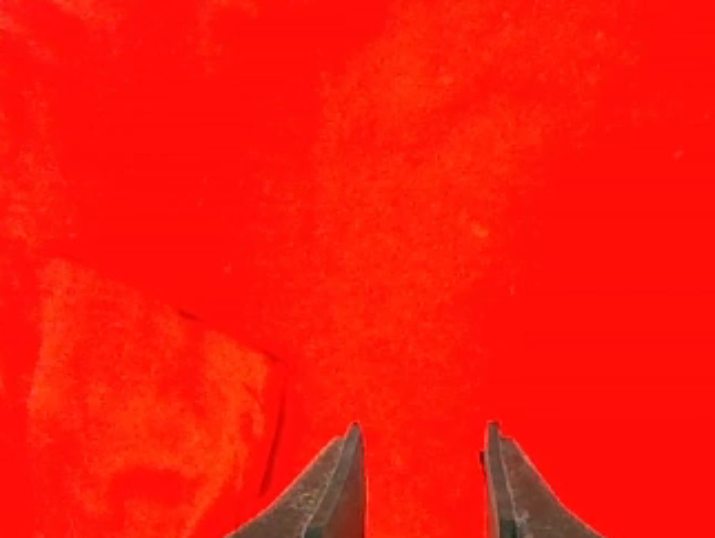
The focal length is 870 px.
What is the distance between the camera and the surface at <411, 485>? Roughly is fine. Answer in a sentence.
The camera is separated from the surface at <411, 485> by 29 centimetres.
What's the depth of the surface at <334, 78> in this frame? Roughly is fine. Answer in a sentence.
The camera depth at the surface at <334, 78> is 30 centimetres.
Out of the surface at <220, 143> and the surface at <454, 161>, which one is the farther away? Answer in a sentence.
Measured from the camera, the farther of the surface at <220, 143> and the surface at <454, 161> is the surface at <220, 143>.
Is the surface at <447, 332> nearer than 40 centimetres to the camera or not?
yes
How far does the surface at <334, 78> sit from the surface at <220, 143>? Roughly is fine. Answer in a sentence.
The 3D distance between the surface at <220, 143> and the surface at <334, 78> comes to 6 centimetres.
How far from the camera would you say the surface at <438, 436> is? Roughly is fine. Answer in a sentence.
The range from the camera to the surface at <438, 436> is 28 centimetres.
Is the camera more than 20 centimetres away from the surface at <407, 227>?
yes
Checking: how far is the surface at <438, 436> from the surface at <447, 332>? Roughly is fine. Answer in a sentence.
The distance separating the surface at <438, 436> and the surface at <447, 332> is roughly 3 centimetres.
